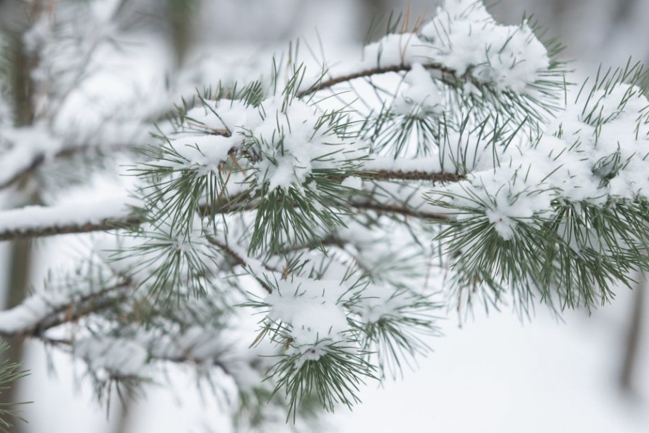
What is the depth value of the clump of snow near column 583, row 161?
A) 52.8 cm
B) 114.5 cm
A
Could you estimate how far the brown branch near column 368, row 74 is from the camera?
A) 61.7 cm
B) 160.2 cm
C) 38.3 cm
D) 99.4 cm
A
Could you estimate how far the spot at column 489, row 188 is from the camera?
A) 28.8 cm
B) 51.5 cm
B
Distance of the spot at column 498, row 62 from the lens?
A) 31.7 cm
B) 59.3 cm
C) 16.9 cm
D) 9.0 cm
B
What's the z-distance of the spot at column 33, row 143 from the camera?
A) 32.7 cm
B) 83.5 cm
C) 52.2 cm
B
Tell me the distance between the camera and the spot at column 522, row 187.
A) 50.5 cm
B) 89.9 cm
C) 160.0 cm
A
